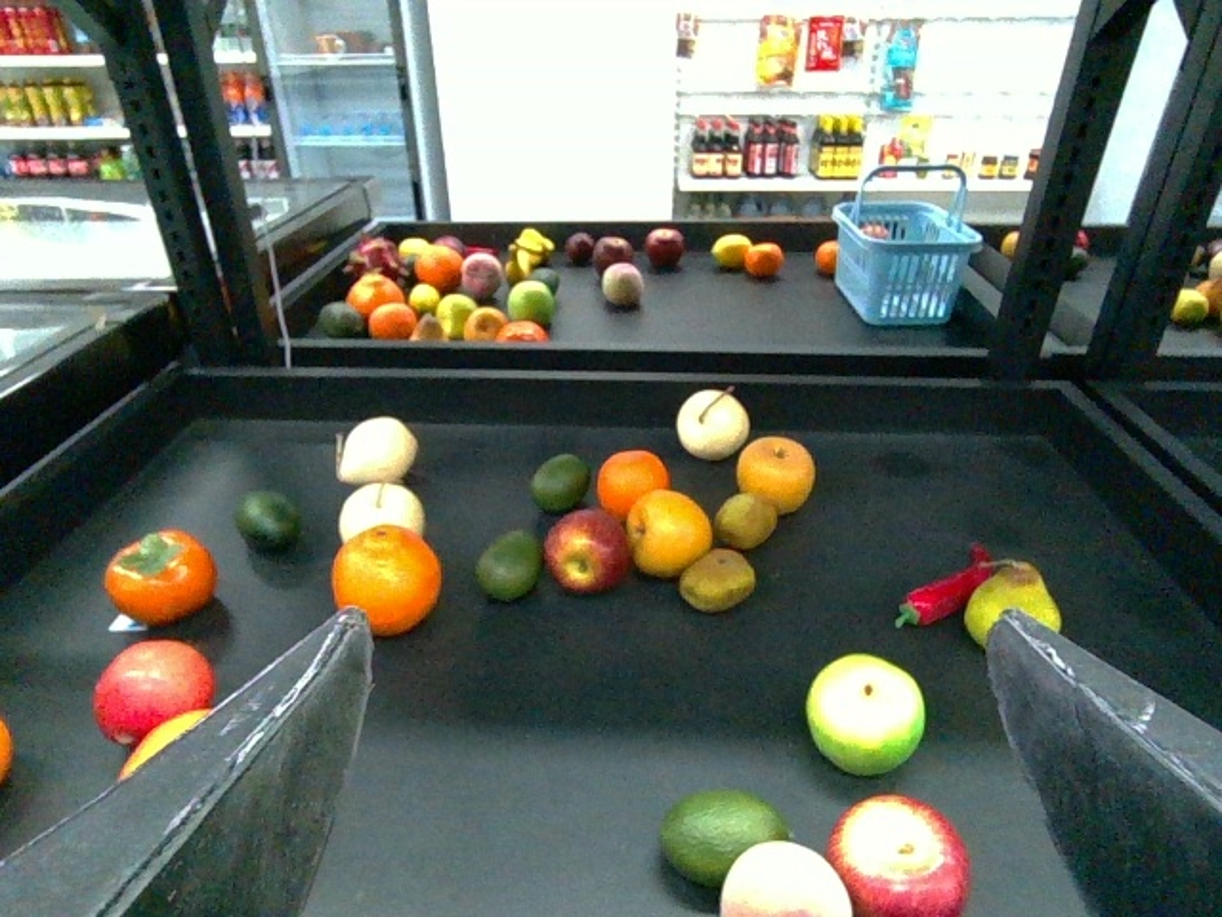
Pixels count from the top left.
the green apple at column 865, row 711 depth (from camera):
53.6 cm
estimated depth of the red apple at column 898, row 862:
43.7 cm
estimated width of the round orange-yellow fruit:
8.1 cm
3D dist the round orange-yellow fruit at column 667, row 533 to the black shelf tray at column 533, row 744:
23.1 cm
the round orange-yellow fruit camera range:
71.8 cm
